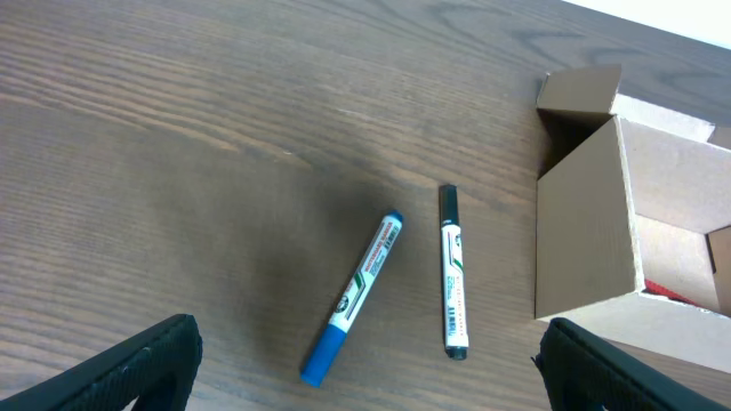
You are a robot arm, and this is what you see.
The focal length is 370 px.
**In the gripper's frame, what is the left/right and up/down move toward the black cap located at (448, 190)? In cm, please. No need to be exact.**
Right: 7 centimeters, down: 6 centimeters

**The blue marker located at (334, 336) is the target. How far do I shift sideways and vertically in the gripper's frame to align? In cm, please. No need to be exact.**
Left: 2 centimeters, down: 12 centimeters

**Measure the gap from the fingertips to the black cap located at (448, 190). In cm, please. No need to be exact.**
24 centimeters

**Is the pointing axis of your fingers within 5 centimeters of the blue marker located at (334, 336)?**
Nope

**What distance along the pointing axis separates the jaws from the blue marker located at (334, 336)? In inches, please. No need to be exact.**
5 inches

